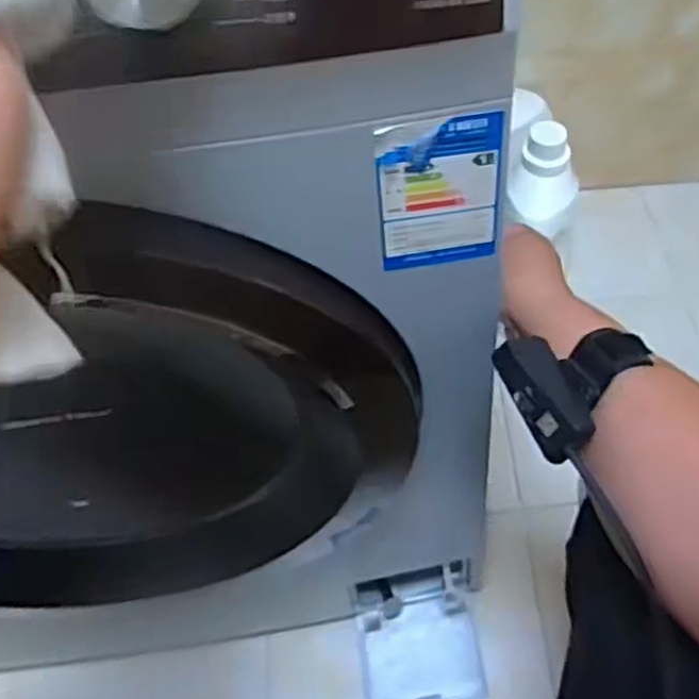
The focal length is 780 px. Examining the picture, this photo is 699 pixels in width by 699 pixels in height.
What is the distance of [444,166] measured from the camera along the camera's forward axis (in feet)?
1.291

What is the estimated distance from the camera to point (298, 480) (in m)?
0.633

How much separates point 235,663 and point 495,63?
785mm

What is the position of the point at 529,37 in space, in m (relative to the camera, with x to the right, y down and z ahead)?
(0.275, -0.475, 1.094)

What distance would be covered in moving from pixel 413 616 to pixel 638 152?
0.884 m

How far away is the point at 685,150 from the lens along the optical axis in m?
1.331

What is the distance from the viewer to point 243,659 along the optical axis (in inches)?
37.66

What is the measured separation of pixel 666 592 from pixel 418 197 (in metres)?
0.235

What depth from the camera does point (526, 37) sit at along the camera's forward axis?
3.616 ft

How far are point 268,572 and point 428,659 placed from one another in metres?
0.194

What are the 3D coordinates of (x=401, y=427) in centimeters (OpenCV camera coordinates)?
(4.3, 4.9, 58.9)

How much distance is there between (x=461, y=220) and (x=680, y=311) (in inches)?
35.51

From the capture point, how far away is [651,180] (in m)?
1.380

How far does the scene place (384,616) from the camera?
3.065ft

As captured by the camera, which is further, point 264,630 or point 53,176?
point 264,630

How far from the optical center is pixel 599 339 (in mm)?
485

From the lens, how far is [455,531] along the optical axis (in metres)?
0.879

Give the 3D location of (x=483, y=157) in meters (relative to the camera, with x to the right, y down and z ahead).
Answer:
(0.071, -0.101, 0.391)

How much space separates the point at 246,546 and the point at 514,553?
1.414ft
